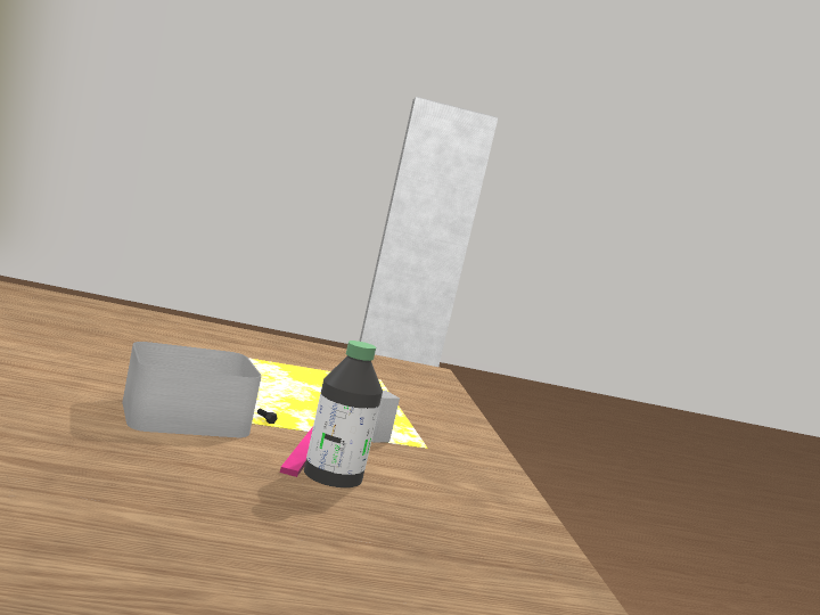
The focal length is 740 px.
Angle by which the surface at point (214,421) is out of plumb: 0 degrees
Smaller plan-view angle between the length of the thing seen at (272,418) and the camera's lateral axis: 41 degrees
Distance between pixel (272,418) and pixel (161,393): 0.16 m
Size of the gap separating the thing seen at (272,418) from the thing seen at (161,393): 0.02 m
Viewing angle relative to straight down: 82 degrees
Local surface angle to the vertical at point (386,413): 1 degree
